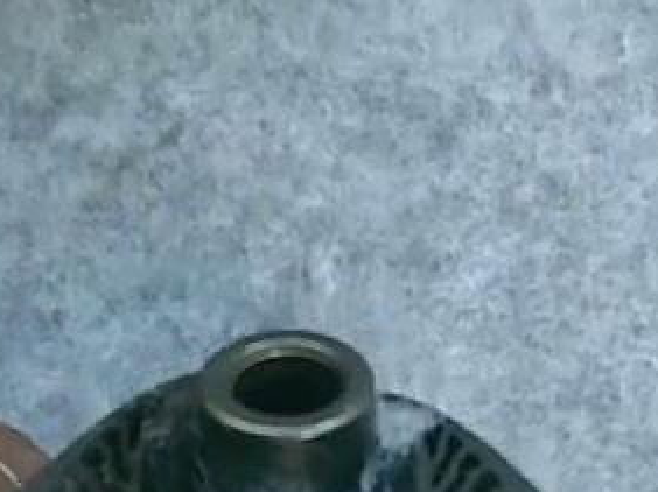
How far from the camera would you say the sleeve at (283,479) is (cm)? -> 10.4
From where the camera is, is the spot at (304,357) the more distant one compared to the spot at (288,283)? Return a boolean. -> False
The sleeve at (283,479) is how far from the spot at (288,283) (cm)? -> 4.9
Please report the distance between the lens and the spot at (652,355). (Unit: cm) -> 14.3
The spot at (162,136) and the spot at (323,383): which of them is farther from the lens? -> spot at (162,136)
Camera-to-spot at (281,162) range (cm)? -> 15.3
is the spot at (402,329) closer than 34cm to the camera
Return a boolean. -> True
